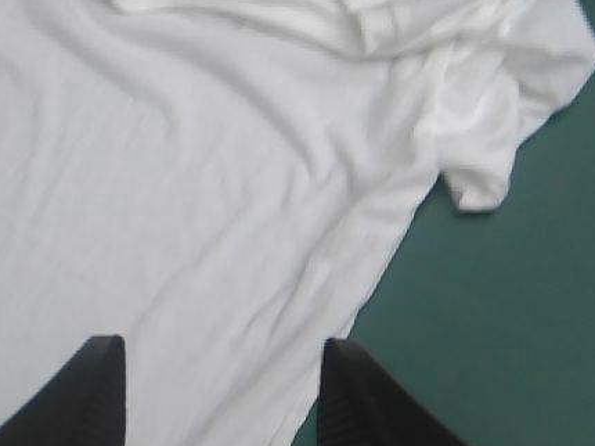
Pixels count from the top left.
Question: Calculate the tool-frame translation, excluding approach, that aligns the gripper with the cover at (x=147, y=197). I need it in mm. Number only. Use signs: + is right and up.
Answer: -43, -70

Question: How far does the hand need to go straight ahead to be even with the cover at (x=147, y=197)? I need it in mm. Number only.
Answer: 291

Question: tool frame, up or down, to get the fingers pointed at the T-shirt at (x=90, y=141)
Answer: down

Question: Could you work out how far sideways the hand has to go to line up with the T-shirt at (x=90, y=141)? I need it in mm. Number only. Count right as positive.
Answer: -82

